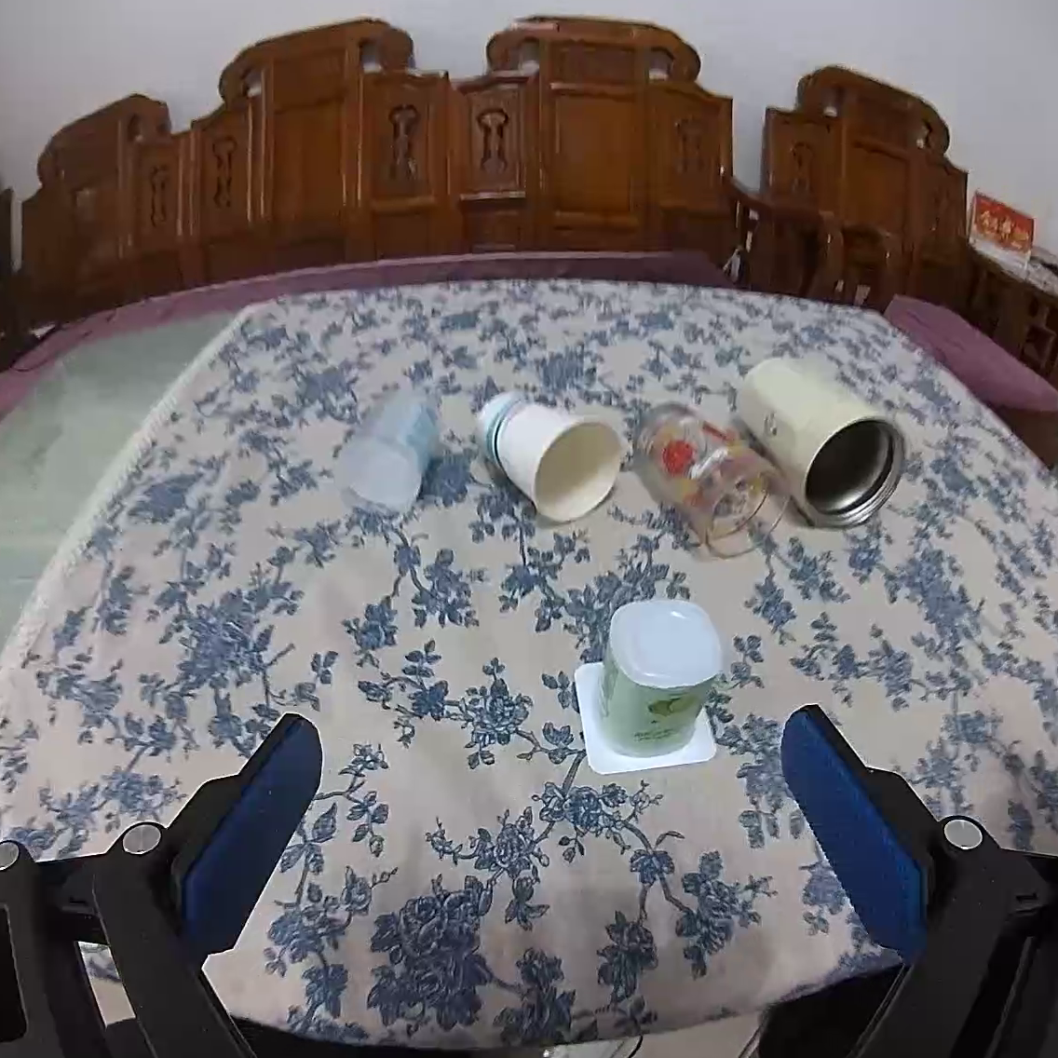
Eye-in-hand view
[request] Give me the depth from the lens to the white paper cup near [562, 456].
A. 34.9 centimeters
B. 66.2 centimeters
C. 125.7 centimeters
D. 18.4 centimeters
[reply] A
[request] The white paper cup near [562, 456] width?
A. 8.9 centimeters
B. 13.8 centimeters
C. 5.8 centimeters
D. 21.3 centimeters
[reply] C
